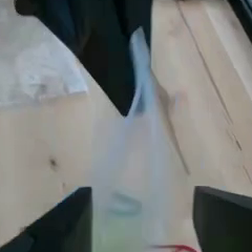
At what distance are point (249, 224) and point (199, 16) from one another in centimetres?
49.3

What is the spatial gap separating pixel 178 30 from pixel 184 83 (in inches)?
3.93

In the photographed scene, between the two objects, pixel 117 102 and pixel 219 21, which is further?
pixel 219 21

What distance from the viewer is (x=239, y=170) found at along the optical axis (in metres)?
0.39

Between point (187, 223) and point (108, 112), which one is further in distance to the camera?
point (108, 112)

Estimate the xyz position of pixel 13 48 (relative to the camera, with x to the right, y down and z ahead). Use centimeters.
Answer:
(-13.0, -8.8, 38.7)

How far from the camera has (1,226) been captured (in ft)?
0.92

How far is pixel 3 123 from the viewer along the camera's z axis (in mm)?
332

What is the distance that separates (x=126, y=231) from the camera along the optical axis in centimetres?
30.9

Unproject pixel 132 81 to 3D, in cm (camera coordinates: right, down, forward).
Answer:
(0.2, -1.8, 13.9)

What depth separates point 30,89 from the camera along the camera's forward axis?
1.192ft

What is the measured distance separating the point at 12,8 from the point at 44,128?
177mm

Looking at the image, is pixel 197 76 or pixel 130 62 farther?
pixel 197 76

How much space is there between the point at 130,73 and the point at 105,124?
0.23 meters

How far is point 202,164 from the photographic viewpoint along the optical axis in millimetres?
375

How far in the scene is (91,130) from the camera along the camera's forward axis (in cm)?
35.8

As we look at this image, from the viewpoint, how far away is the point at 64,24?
0.517 ft

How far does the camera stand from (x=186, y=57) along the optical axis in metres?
0.47

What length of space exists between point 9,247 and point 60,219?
0.62 inches

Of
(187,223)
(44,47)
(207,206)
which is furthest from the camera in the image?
(44,47)

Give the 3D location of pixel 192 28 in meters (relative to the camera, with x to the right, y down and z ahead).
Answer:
(0.095, -0.139, 0.502)

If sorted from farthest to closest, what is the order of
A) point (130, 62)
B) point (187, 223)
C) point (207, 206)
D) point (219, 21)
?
point (219, 21) → point (187, 223) → point (130, 62) → point (207, 206)
